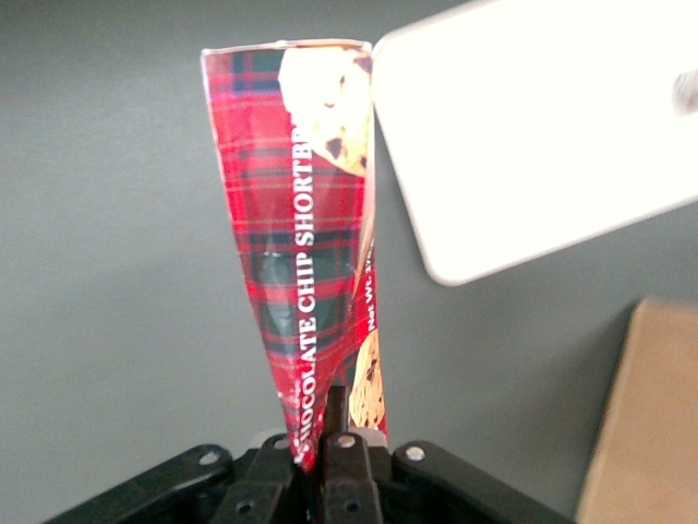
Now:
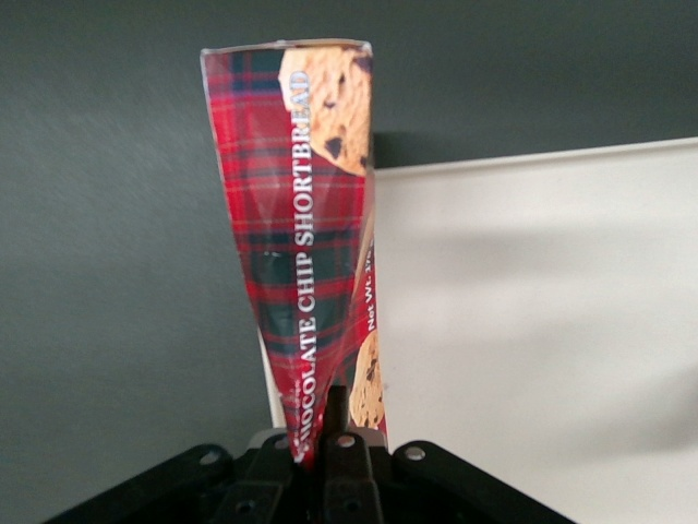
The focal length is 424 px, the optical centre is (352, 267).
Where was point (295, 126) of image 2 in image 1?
moved
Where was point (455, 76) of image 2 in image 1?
out of view
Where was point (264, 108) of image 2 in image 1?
moved
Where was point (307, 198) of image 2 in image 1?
moved
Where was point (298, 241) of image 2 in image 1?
moved
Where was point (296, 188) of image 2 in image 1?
moved
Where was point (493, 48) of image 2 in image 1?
out of view
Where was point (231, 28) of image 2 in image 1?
out of view
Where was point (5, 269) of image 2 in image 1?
hidden
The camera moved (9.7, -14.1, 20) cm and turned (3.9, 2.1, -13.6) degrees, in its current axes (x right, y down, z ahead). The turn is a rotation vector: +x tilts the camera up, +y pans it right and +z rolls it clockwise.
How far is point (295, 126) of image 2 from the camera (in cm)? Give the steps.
Match in image 1: it moved, so can't triangulate
Depth by eye ≈ 8.7 cm
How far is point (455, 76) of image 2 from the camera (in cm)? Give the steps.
Match in image 1: out of view, so can't triangulate
Depth by eye ≈ 23.5 cm
